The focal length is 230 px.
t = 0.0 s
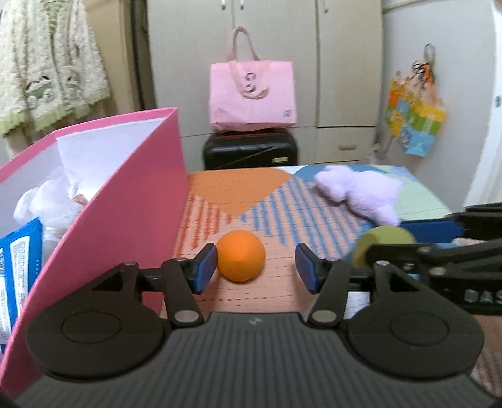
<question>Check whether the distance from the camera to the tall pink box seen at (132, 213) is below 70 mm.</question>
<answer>No.</answer>
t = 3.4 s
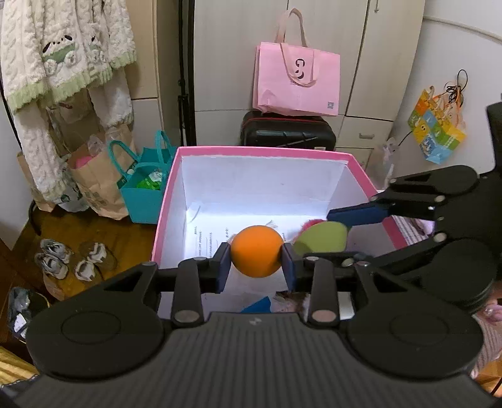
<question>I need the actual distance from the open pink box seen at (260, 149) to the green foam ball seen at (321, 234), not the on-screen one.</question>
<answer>About 117 mm.</answer>
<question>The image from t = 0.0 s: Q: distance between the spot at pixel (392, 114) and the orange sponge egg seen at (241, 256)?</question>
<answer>About 915 mm.</answer>
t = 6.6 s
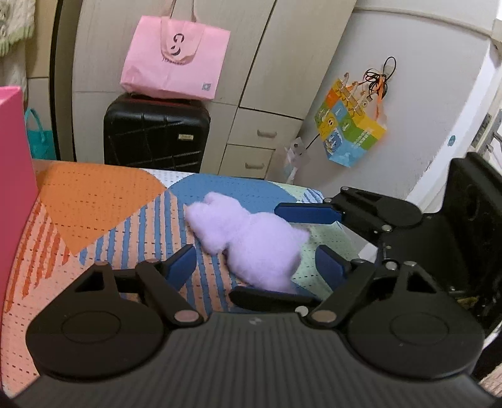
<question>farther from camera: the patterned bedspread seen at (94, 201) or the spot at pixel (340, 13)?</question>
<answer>The spot at pixel (340, 13).</answer>
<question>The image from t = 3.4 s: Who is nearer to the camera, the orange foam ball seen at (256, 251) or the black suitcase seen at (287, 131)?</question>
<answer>The orange foam ball.</answer>
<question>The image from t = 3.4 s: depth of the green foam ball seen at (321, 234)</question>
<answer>About 185 mm.</answer>
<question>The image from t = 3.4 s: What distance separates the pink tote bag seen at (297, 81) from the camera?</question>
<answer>About 776 mm.</answer>
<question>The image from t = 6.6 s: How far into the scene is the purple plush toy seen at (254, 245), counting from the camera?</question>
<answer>About 174 mm.</answer>
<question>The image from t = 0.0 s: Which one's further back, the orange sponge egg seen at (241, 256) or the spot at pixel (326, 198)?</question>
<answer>The spot at pixel (326, 198).</answer>
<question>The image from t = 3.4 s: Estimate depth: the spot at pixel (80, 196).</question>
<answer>About 862 mm.</answer>
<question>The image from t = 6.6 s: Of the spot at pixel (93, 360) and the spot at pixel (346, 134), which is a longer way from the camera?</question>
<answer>The spot at pixel (346, 134).</answer>
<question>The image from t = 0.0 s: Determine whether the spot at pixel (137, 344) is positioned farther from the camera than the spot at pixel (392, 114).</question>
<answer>No.</answer>
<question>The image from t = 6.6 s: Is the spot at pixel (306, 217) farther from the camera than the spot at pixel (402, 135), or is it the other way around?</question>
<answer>The spot at pixel (402, 135).</answer>
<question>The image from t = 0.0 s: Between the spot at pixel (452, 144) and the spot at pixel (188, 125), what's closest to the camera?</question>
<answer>The spot at pixel (452, 144).</answer>
